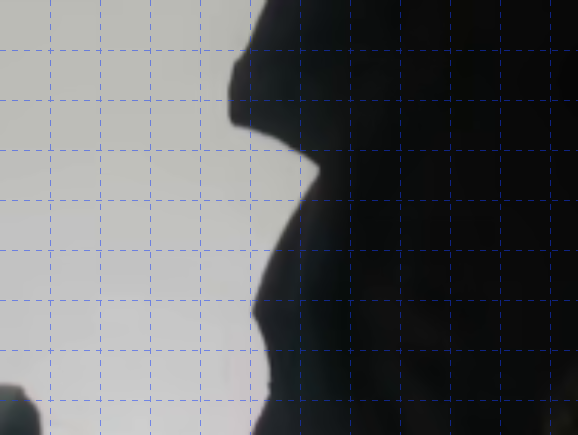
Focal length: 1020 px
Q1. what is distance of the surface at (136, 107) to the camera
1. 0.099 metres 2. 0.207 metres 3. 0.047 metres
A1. 2.

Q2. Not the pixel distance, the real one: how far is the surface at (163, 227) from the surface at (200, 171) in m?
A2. 0.016 metres

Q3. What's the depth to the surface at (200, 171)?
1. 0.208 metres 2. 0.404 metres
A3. 1.

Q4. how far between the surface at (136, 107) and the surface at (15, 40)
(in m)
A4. 0.031 metres

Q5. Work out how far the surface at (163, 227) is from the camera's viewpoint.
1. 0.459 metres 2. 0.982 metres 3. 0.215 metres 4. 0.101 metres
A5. 3.

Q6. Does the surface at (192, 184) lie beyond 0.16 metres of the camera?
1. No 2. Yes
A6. 2.

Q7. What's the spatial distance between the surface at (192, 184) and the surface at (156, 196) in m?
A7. 0.009 metres

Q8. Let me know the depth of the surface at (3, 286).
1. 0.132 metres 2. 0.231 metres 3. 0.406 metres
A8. 2.

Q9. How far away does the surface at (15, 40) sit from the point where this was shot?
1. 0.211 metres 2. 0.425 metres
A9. 1.

